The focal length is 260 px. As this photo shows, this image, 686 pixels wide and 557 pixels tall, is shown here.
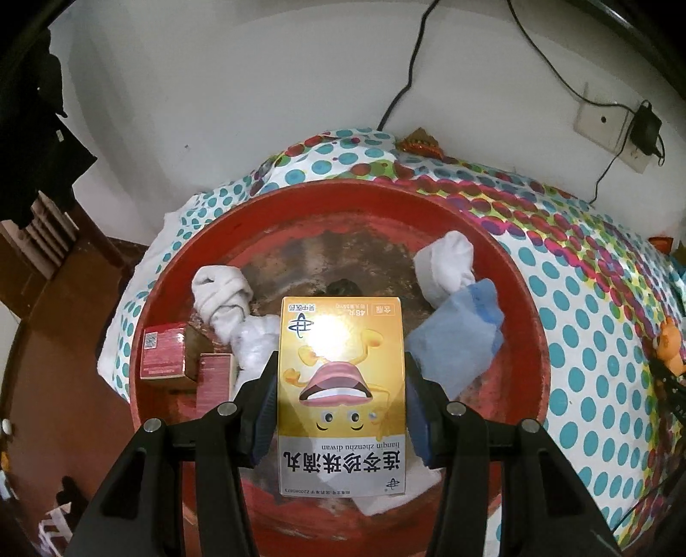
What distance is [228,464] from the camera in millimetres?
51

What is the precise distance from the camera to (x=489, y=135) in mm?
293

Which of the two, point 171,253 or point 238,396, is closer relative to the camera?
point 238,396

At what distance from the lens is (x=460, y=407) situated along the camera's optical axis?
0.073m

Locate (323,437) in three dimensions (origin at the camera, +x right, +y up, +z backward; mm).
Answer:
(-7, -56, -89)

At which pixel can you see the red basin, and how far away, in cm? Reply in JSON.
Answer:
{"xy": [525, 309], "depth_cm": 16.9}

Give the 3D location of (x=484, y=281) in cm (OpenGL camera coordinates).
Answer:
(9.8, 0.7, -16.2)

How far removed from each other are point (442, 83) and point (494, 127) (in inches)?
3.84

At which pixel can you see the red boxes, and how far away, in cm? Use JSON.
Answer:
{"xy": [164, 351], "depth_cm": 15.4}

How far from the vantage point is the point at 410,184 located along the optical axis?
0.298m

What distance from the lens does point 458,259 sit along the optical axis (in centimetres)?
17.8

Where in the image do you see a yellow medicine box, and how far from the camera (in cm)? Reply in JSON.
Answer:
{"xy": [341, 385], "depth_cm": 9.7}

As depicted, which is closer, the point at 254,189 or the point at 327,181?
the point at 327,181

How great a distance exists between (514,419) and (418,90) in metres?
0.396

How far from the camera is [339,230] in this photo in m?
0.266

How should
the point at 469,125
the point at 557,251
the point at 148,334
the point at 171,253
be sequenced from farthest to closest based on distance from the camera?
the point at 171,253 → the point at 469,125 → the point at 557,251 → the point at 148,334

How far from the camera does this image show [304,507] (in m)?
0.134

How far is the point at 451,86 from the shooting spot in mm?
256

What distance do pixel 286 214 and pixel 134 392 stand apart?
22.4 cm

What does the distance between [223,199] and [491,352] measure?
55.9 cm
